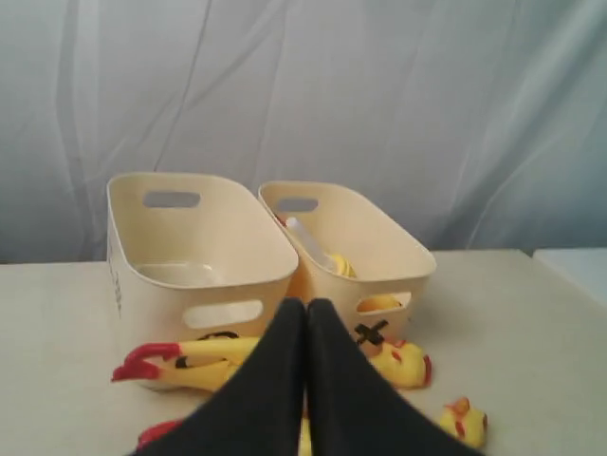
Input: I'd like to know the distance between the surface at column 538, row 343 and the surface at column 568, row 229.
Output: 639 mm.
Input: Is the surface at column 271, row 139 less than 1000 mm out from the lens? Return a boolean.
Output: True
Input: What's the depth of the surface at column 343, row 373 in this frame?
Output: 81 mm.
